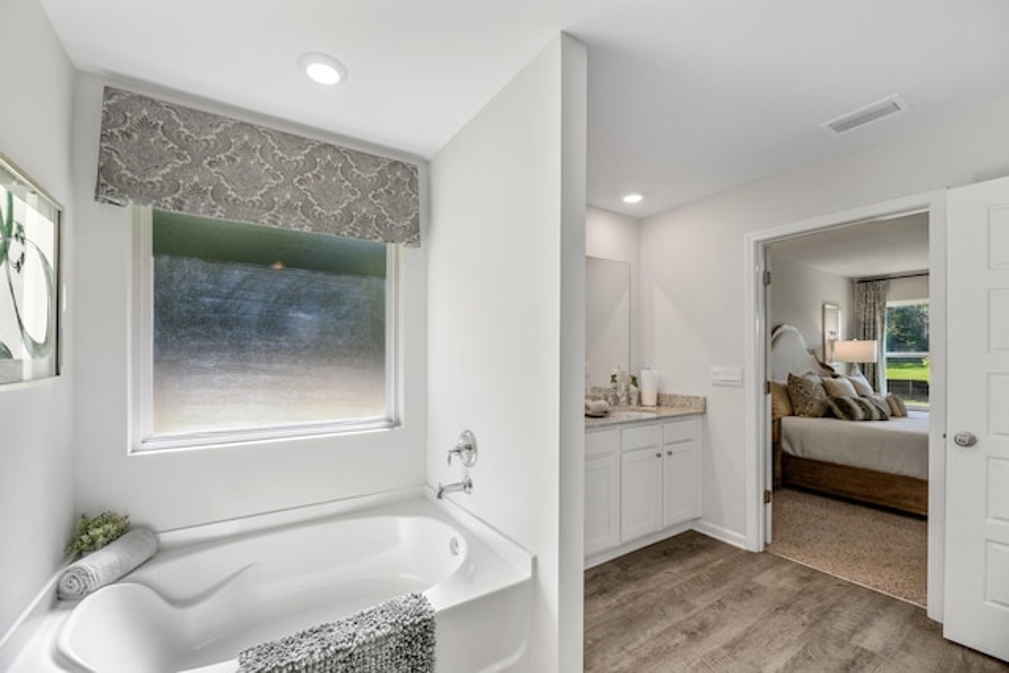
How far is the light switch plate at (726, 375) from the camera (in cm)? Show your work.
Edge pixels: (710, 375), (742, 377)
Physical size: about 22.2 cm
Apparent size = sqrt((742 - 710)^2 + (377 - 375)^2) = 32 px
Focal length: about 440 px
Depth = focal length * physical size / apparent size = 440 * 22.2 / 32 = 305.2 cm
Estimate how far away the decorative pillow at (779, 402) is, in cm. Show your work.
Edge pixels: (777, 382), (781, 418)
Physical size: about 36.4 cm
Apparent size = sqrt((781 - 777)^2 + (418 - 382)^2) = 36 px
Depth = focal length * physical size / apparent size = 440 * 36.4 / 36 = 444.9 cm
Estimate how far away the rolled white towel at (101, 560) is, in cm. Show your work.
Edge pixels: (57, 593), (157, 535)
Physical size: about 40.9 cm
Apparent size = sqrt((157 - 57)^2 + (593 - 535)^2) = 116 px
Depth = focal length * physical size / apparent size = 440 * 40.9 / 116 = 155.1 cm
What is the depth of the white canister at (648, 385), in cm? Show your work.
Edge pixels: (648, 369), (648, 407)
Physical size: about 29.0 cm
Apparent size = 407 - 369 = 38 px
Depth = focal length * physical size / apparent size = 440 * 29.0 / 38 = 335.8 cm
